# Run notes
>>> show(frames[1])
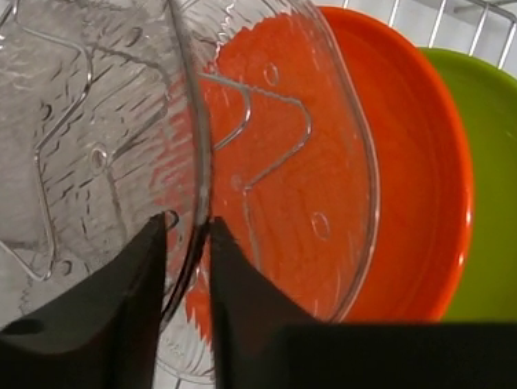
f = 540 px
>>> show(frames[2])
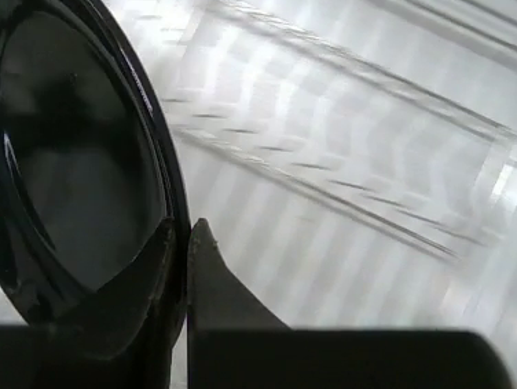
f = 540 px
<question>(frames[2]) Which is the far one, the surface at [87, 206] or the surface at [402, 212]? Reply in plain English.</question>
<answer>From the camera's viewpoint, the farther of the surface at [87, 206] and the surface at [402, 212] is the surface at [402, 212].</answer>
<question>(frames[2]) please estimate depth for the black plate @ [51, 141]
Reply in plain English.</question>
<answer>Along the camera's viewing axis, the black plate @ [51, 141] is 18.5 centimetres out.</answer>
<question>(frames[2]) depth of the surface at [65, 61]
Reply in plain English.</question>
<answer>The photo places the surface at [65, 61] at a depth of 16.5 centimetres.</answer>
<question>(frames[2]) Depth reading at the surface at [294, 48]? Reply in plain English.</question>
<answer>The z-distance from the camera to the surface at [294, 48] is 45.6 centimetres.</answer>
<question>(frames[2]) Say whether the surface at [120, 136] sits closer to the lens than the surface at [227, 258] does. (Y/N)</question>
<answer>Y</answer>
